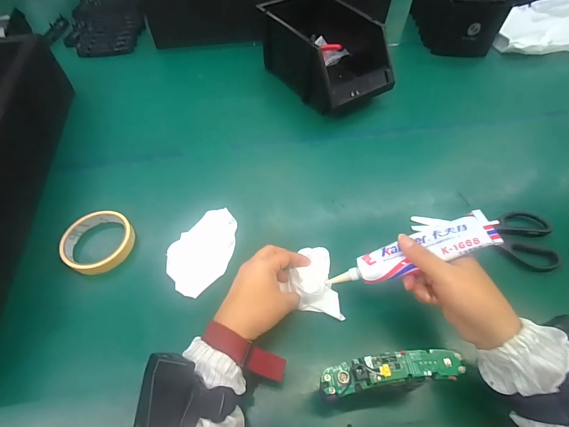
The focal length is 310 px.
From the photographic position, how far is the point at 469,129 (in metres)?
0.548

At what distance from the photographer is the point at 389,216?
1.508 feet

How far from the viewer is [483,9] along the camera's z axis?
64.1 centimetres

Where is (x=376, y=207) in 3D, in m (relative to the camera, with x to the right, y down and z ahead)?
(0.140, -0.009, 0.470)

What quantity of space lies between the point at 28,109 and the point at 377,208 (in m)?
0.552

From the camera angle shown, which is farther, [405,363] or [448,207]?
[448,207]

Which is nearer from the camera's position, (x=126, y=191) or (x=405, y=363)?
(x=405, y=363)

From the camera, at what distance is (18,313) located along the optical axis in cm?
37.0

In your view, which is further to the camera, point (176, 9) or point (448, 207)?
point (176, 9)

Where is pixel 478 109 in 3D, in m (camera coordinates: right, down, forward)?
(0.366, -0.196, 0.585)

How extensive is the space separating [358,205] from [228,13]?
53.2 cm

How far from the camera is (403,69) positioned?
668 mm

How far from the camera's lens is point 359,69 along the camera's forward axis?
2.223 ft

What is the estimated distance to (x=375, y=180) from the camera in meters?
0.499

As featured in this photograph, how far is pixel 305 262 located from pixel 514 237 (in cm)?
29.7

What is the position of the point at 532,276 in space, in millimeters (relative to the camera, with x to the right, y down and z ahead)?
(331, 84, 413)

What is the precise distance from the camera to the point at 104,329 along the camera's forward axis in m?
0.388

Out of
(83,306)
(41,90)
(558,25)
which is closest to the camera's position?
(83,306)

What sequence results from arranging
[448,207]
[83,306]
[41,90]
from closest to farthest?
[83,306] < [448,207] < [41,90]

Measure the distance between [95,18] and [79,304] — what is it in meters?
0.766

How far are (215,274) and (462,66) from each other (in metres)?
0.693

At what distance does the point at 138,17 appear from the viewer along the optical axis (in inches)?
31.74

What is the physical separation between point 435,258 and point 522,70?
2.047ft
